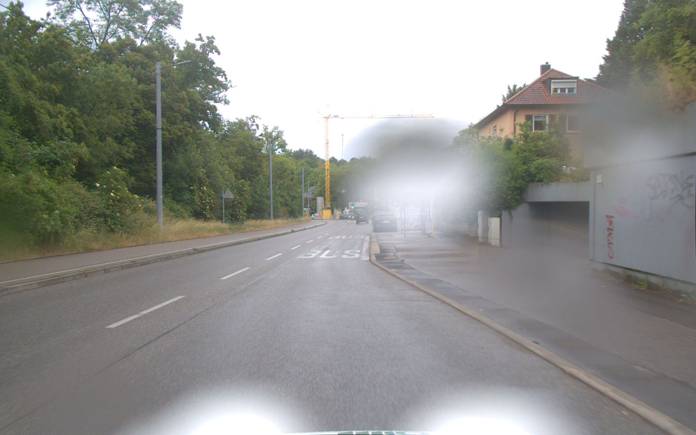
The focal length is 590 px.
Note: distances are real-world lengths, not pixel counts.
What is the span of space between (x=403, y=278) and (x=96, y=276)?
24.0ft

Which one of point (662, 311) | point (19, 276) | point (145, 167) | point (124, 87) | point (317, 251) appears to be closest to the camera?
point (662, 311)

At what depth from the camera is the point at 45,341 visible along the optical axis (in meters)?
6.99

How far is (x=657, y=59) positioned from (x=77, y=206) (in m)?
20.2

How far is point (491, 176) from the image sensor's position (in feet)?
76.4

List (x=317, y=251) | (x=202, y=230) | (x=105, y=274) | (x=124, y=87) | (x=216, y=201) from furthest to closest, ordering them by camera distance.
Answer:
(x=216, y=201) > (x=202, y=230) > (x=124, y=87) > (x=317, y=251) > (x=105, y=274)

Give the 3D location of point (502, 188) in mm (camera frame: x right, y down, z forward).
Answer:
(5886, -948, 23115)

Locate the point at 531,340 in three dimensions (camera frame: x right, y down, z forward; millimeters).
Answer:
(2101, 1433, 6929)

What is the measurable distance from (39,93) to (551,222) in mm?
23727

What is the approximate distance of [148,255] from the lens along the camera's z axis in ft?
62.5

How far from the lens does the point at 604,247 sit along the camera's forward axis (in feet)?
42.6

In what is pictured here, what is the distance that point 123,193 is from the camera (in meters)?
25.2

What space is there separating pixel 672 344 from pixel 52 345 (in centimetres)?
694

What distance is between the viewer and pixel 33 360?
19.7ft

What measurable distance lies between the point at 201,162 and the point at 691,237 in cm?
3486

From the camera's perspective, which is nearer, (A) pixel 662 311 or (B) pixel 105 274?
(A) pixel 662 311

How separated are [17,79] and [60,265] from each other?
11.9 meters

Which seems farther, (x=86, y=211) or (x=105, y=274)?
(x=86, y=211)

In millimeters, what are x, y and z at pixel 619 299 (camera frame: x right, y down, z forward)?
(4275, 1319, 9408)

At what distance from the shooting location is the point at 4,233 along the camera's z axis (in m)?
17.0

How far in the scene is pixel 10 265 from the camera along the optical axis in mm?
15056

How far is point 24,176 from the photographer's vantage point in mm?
18361

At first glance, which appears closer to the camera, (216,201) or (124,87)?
(124,87)
